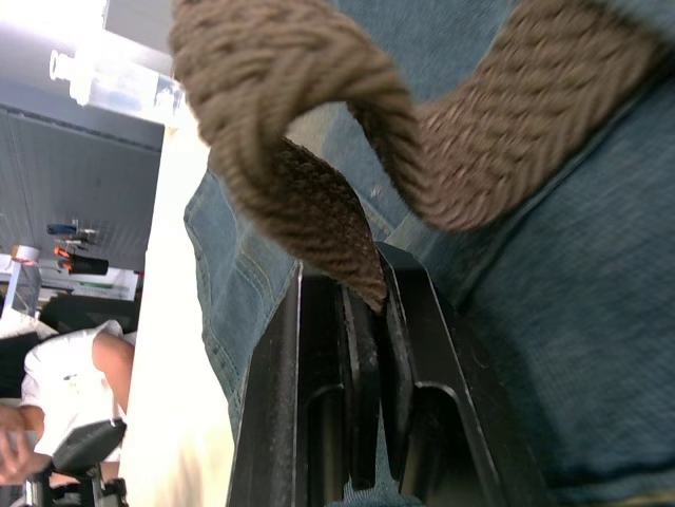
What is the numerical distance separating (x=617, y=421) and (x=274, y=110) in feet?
0.235

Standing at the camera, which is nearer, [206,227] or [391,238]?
[391,238]

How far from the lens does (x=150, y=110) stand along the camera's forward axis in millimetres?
586

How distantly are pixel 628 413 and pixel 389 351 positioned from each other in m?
0.039

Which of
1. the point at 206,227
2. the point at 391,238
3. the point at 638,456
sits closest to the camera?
the point at 638,456

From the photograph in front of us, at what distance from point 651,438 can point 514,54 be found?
71 millimetres

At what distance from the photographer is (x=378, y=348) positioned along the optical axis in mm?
63

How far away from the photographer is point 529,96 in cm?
7.7

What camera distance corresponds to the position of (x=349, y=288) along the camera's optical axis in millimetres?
67

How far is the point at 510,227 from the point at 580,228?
0.012 metres

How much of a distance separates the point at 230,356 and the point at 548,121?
20.5 centimetres

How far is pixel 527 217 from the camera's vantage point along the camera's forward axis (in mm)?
80

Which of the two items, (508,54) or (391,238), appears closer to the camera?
(508,54)

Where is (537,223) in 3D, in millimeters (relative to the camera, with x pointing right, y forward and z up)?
(38, 78, 5)

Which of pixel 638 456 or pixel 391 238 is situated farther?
pixel 391 238

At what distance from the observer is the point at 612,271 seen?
0.226ft

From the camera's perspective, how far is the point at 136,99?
570 millimetres

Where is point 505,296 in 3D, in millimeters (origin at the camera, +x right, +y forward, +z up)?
(33, 82, -9)

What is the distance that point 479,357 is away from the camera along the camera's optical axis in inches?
2.42

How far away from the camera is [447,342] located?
0.203 ft

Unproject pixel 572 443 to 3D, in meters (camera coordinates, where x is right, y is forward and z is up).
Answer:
(0.040, 0.069, -0.033)

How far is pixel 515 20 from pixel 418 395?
75 millimetres

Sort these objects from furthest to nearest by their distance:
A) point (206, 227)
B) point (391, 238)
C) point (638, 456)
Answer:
point (206, 227), point (391, 238), point (638, 456)
